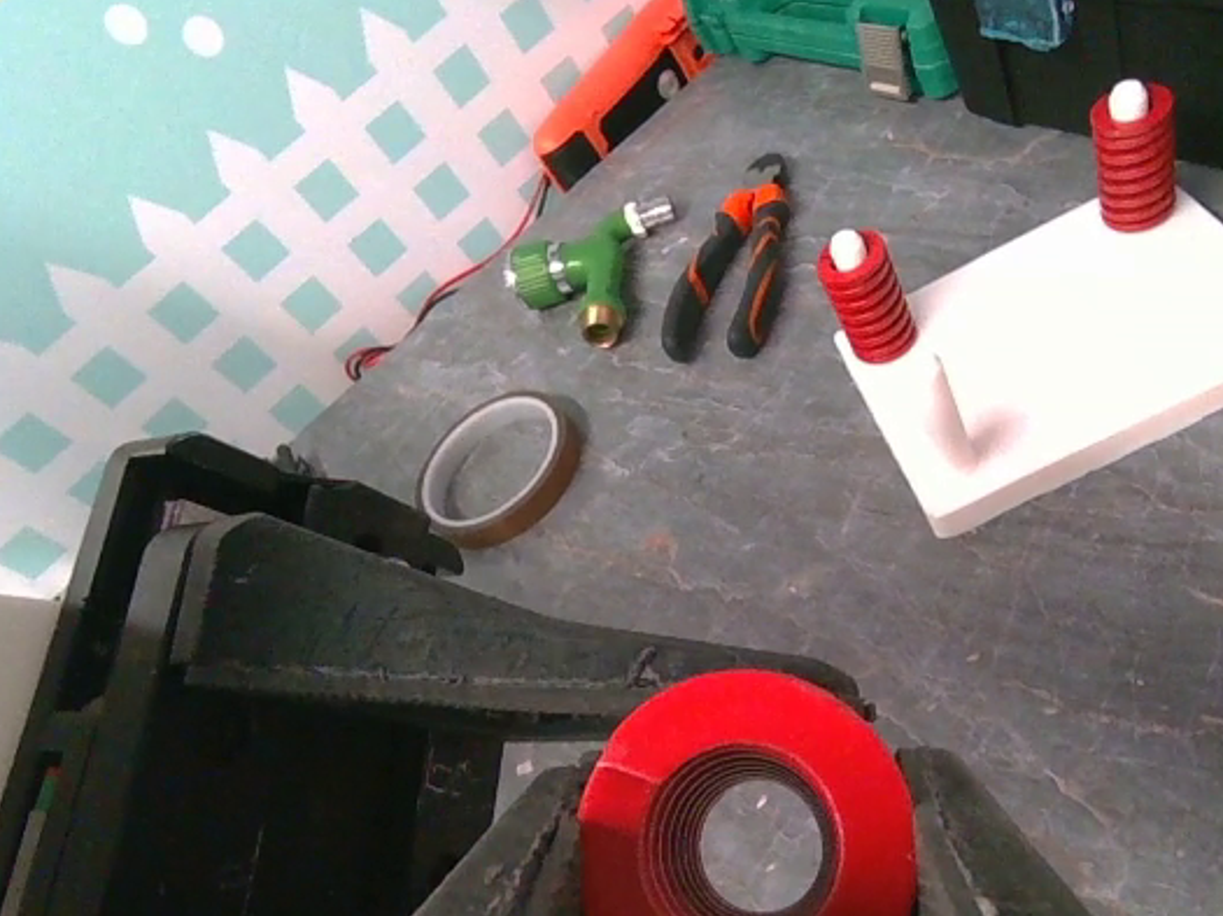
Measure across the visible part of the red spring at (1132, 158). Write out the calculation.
Actual size: about 2.8 cm
Opposite edges: (1098, 161), (1175, 155)
Apparent size = sqrt((1175 - 1098)^2 + (161 - 155)^2) = 77 px
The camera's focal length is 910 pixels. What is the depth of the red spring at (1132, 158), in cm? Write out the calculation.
Distance = focal length * actual size / apparent size = 910 * 2.8 / 77 = 33.1 cm
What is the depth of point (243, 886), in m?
0.116
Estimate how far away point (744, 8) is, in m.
0.573
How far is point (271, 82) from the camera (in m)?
0.537
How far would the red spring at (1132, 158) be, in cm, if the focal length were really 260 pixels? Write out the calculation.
Distance = focal length * actual size / apparent size = 260 * 2.8 / 77 = 9.5 cm
